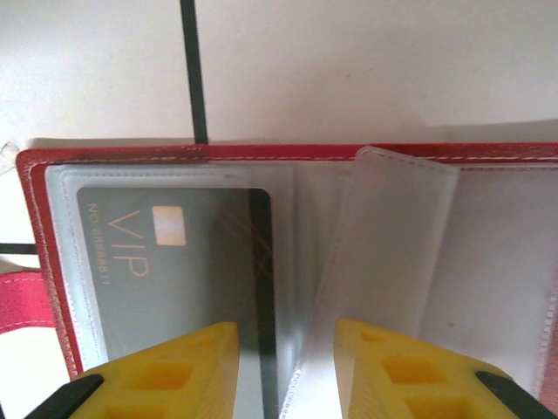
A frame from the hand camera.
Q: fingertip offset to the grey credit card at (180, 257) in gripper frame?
Left 29 millimetres, up 19 millimetres, forward 12 millimetres.

